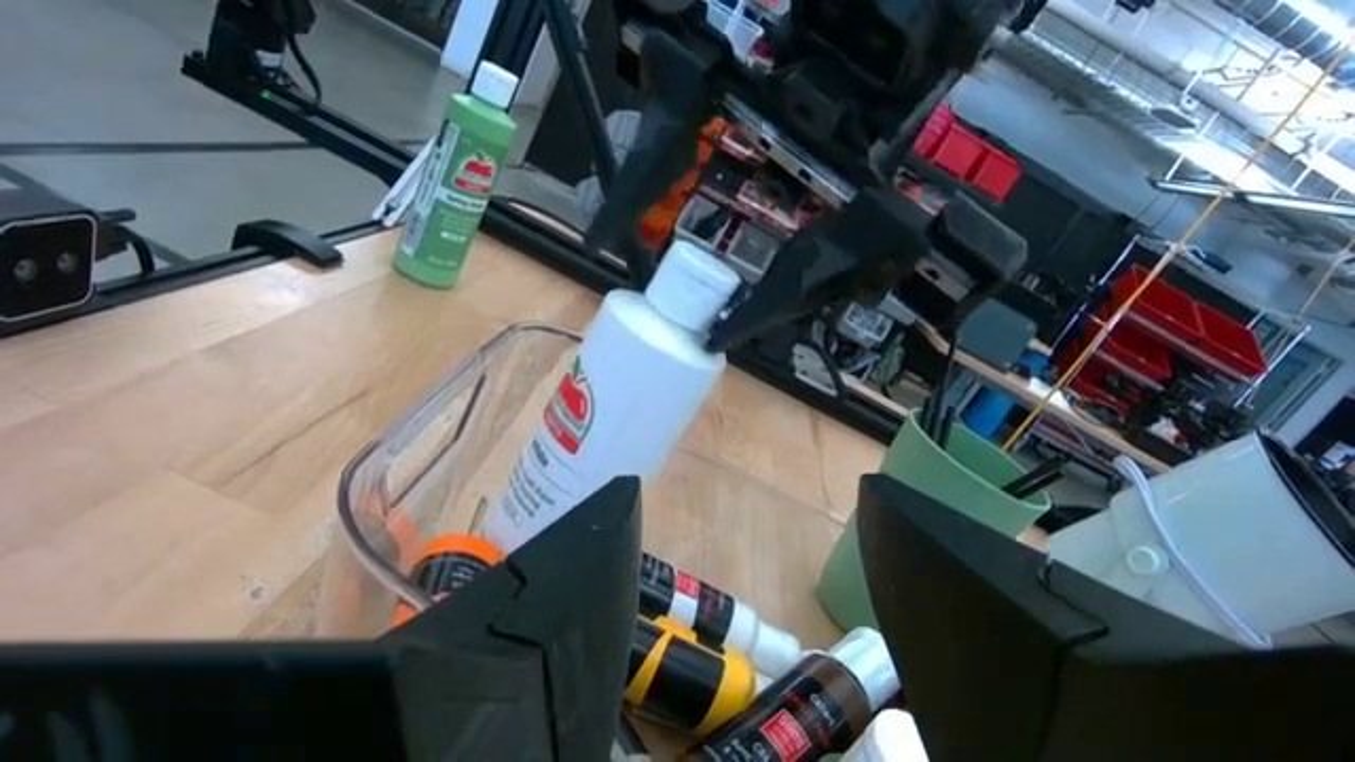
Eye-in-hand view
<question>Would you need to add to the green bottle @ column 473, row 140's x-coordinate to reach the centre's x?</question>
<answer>yes</answer>
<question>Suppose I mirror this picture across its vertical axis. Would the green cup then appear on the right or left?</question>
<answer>left</answer>
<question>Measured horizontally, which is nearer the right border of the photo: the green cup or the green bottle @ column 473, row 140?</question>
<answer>the green cup</answer>
